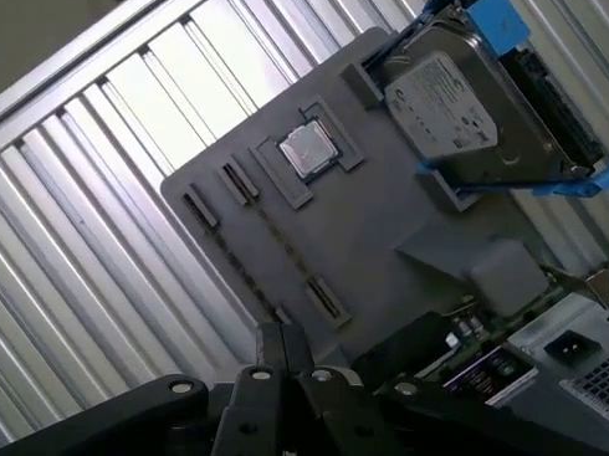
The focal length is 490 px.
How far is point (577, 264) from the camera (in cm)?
37.4
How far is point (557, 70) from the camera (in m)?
0.372
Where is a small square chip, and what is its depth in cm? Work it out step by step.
Pixel: (310, 150)
Edges: (295, 129), (324, 169)
Size in the image = √((324 - 295)² + (169 - 129)²) = 49 px
Real size ≈ 3.5 cm
Distance = focal length × real size / size in the image = 490 × 3.5 / 49 = 35.0 cm
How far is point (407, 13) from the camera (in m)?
0.371
